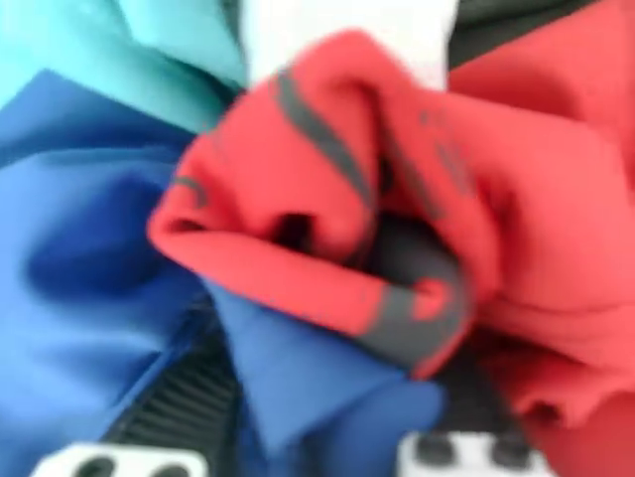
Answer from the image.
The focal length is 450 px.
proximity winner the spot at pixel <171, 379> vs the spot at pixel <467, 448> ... spot at pixel <467, 448>
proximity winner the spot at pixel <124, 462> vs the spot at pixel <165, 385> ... spot at pixel <124, 462>
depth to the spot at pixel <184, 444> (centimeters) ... 8.2
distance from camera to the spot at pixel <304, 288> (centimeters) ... 8.2
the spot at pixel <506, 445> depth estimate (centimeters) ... 7.6
